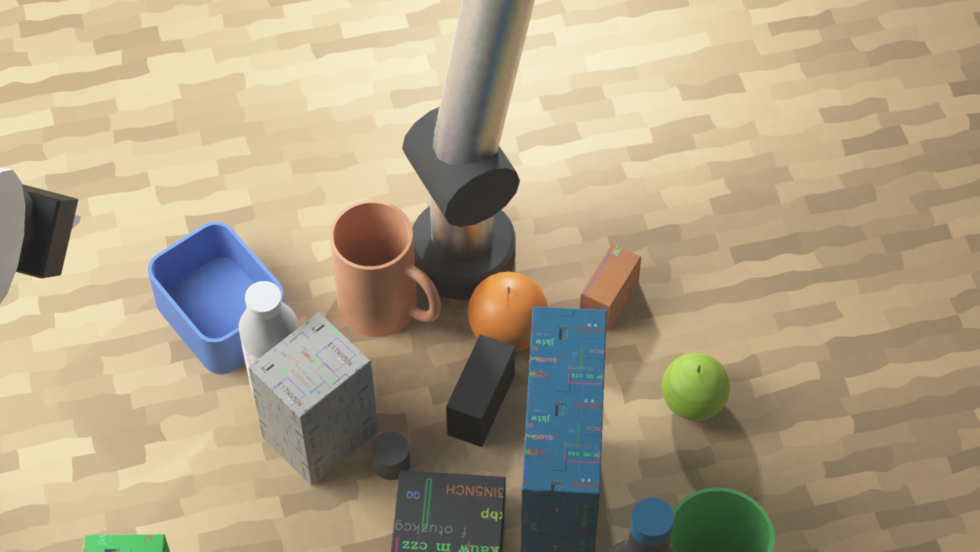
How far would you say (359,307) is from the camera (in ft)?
6.203

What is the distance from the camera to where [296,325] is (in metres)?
1.811

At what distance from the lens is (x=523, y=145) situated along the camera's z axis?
2044 millimetres

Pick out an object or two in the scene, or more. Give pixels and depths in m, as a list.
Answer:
- cylinder [390, 455]: 1.834 m

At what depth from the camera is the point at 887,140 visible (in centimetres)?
204.5

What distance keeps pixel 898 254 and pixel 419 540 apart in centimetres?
53.7

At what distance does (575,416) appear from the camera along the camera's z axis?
1638 millimetres

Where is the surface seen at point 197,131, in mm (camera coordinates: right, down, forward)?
(-282, -139, 2054)

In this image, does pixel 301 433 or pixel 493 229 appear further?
pixel 493 229

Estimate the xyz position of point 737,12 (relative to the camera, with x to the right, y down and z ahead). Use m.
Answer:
(0.248, -0.263, 2.129)

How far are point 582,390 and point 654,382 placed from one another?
0.871ft

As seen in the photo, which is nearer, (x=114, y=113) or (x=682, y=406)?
(x=682, y=406)

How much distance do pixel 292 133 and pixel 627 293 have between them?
37.0 centimetres

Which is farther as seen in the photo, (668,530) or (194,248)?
(194,248)

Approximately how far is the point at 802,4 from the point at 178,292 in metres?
0.690

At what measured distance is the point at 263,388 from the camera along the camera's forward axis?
69.81 inches

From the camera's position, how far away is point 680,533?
1.748m

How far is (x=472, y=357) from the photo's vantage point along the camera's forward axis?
185.8 cm
